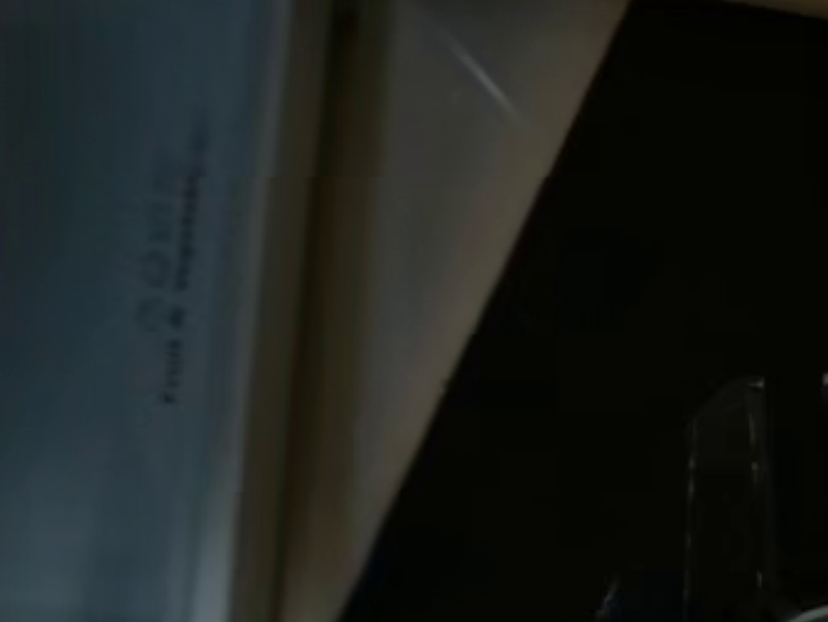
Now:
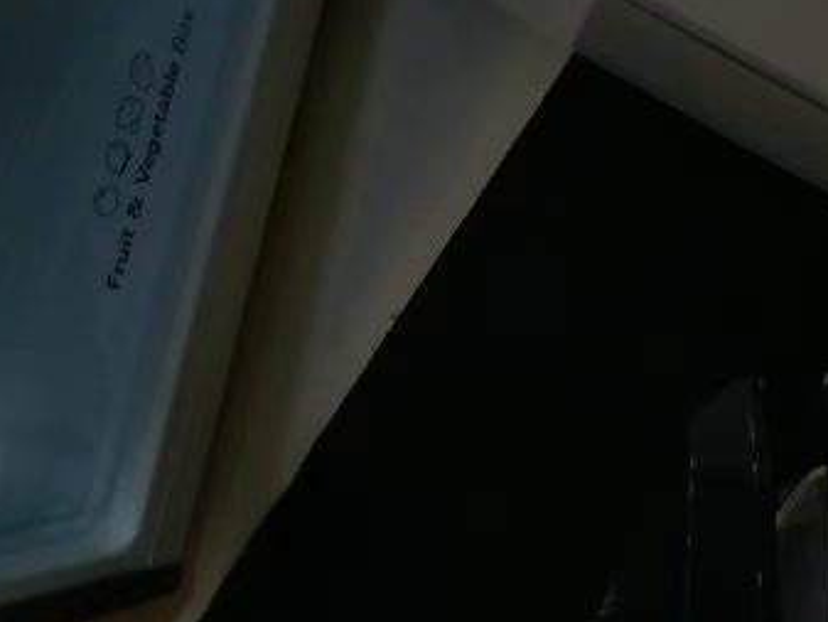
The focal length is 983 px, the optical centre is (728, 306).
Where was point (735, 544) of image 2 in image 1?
on the gripper
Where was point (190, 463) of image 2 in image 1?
[262, 565]
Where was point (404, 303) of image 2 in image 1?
[453, 369]
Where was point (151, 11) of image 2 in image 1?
[166, 111]
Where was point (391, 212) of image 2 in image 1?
[427, 278]
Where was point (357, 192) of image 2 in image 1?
[389, 262]
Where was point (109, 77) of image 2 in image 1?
[134, 187]
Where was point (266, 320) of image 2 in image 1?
[314, 406]
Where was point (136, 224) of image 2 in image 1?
[181, 334]
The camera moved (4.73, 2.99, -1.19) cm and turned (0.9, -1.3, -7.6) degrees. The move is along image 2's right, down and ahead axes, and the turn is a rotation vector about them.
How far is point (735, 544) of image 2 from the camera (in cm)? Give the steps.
Same point in image 1: it moves with the camera, so can't triangulate
Depth by eye ≈ 7.8 cm
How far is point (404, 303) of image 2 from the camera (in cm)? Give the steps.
Same point in image 1: (453, 369)
Lens distortion: small
Without the rotation = (453, 369) rotated by (-0.9, 1.3, 7.6) degrees = (470, 349)
Shift in x = 470 - 404 = 66 px
Pixels from centre = 470 - 728 = -258 px
Depth = (focal length * move right - pixels from centre * move ahead) / shift = (983 * 4.73 - (-258) * (-1.19)) / 66 = (4649.59 - 307.02) / 66 = 4342.57 / 66 = 65.8 cm
